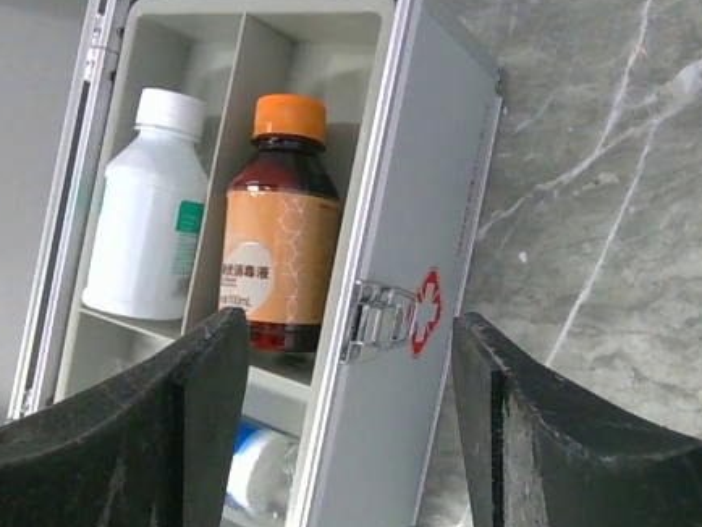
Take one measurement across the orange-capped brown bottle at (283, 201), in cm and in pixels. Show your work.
Physical size: about 9.7 cm
Edges: (274, 349), (291, 96)
Size in pixels = sqrt((291 - 274)^2 + (349 - 96)^2) = 254 px
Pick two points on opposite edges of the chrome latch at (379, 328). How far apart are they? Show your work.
Physical size: about 2.8 cm
Edges: (374, 356), (389, 286)
Size in pixels = sqrt((389 - 374)^2 + (356 - 286)^2) = 72 px
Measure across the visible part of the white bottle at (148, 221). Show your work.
Physical size: about 9.8 cm
Edges: (131, 315), (173, 93)
Size in pixels = sqrt((173 - 131)^2 + (315 - 93)^2) = 226 px
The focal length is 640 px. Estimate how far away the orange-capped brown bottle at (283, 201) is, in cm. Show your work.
Distance = focal length * physical size / size in pixels = 640 * 9.7 / 254 = 24.4 cm
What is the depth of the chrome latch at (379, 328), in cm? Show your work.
Distance = focal length * physical size / size in pixels = 640 * 2.8 / 72 = 24.9 cm
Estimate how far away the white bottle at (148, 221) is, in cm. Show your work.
Distance = focal length * physical size / size in pixels = 640 * 9.8 / 226 = 27.8 cm
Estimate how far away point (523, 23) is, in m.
0.32
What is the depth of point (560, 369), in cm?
30.0
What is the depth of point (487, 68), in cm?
30.1
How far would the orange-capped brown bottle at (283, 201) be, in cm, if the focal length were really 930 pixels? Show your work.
Distance = focal length * physical size / size in pixels = 930 * 9.7 / 254 = 35.5 cm
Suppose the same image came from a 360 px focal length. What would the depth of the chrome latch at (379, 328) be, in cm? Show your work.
Distance = focal length * physical size / size in pixels = 360 * 2.8 / 72 = 14.0 cm
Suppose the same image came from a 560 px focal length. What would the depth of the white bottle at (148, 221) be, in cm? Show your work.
Distance = focal length * physical size / size in pixels = 560 * 9.8 / 226 = 24.3 cm
